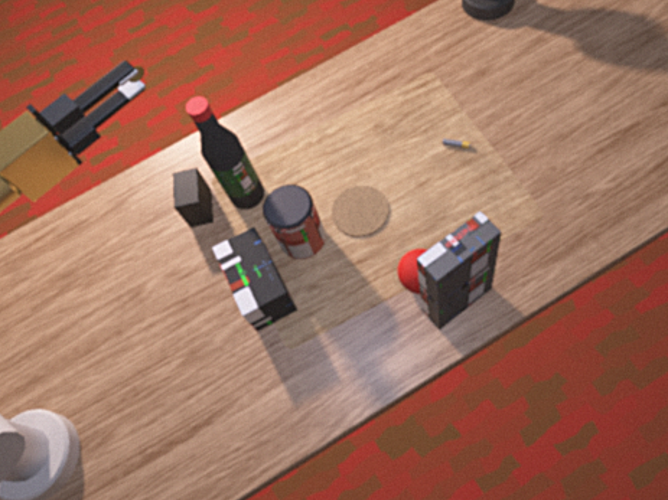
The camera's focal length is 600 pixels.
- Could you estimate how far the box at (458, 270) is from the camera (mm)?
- The camera sees the box at (458, 270) at a depth of 705 mm.
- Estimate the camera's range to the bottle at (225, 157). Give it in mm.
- The depth of the bottle at (225, 157) is 866 mm.
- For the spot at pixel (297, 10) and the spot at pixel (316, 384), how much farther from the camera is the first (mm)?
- Relative to the camera, the spot at pixel (297, 10) is deeper than the spot at pixel (316, 384) by 1687 mm.
